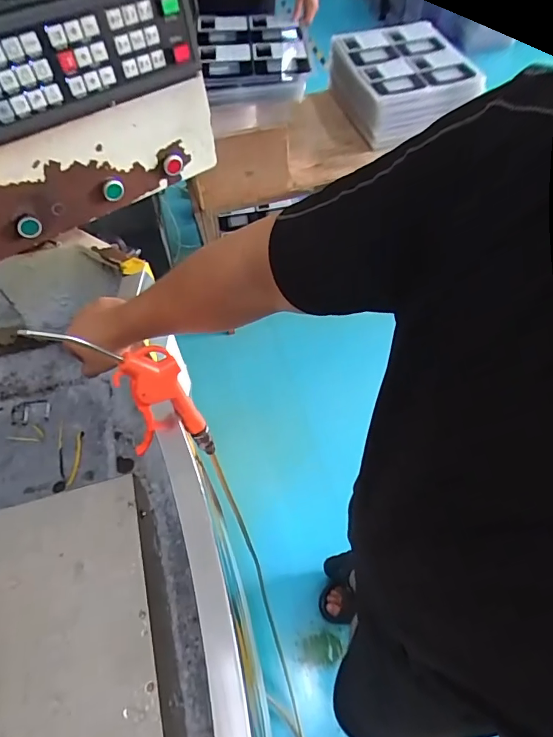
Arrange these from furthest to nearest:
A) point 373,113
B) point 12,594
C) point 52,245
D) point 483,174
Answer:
point 373,113, point 52,245, point 12,594, point 483,174

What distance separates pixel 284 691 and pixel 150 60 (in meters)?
1.328

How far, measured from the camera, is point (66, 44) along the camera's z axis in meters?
0.508

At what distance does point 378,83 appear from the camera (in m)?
1.300

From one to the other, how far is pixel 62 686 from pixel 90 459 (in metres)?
0.398

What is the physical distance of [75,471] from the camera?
0.862 meters

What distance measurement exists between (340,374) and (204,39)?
1.041m

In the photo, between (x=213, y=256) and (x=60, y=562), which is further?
(x=60, y=562)

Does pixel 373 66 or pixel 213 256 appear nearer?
pixel 213 256

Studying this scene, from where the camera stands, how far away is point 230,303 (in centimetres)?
45.5

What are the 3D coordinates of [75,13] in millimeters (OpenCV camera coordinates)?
(-224, -396, 503)

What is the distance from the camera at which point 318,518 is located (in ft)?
4.653

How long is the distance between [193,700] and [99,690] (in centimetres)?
15.9

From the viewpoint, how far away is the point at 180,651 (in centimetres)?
67.6

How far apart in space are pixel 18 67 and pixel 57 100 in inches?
1.88

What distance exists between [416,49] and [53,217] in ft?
4.448

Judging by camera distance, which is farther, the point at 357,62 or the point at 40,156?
the point at 357,62

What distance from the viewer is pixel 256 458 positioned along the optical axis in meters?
1.375

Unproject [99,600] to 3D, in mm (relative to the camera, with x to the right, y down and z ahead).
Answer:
(-235, 308, 600)

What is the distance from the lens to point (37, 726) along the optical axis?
0.527 metres

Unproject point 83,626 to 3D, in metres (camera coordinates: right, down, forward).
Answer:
(-0.249, 0.334, 0.585)

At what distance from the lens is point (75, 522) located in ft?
2.139

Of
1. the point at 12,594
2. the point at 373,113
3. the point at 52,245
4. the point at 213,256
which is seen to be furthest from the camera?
the point at 373,113
